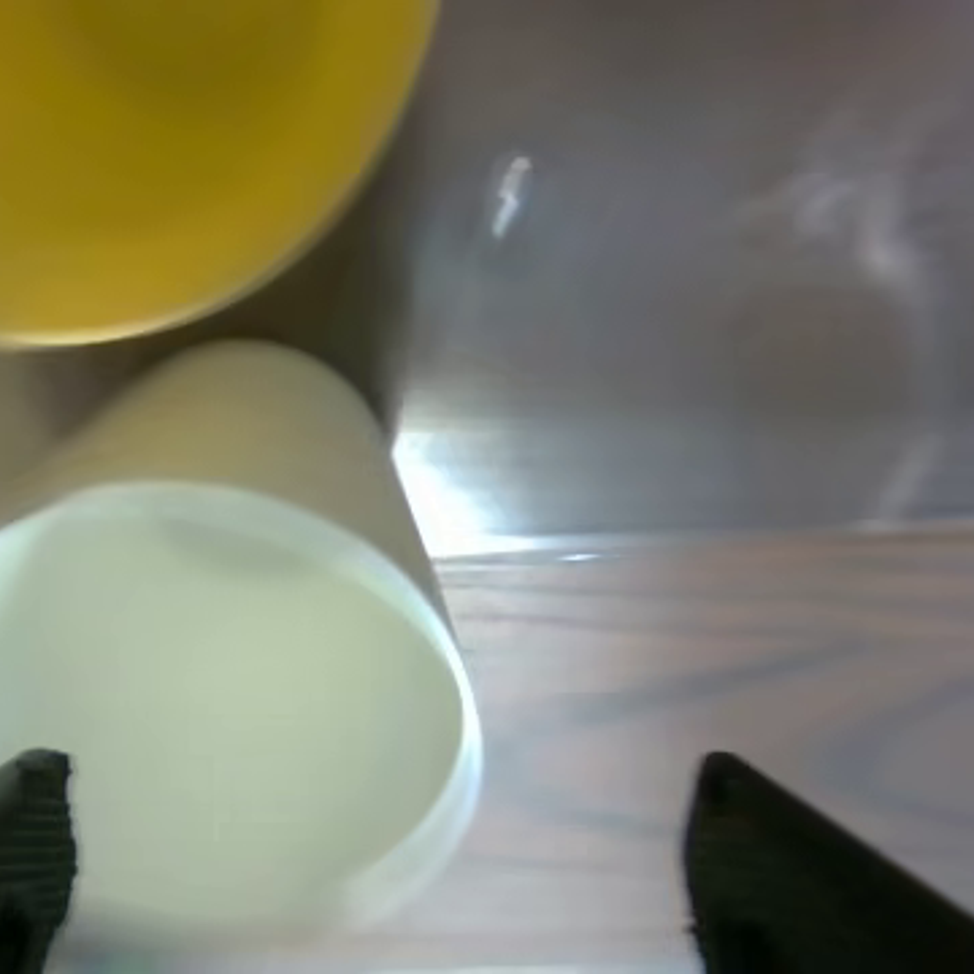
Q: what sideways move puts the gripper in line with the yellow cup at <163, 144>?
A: I need to move sideways to line up with the yellow cup at <163, 144>, and the move is 0.037 m left.
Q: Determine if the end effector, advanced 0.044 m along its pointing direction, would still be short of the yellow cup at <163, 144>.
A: Yes.
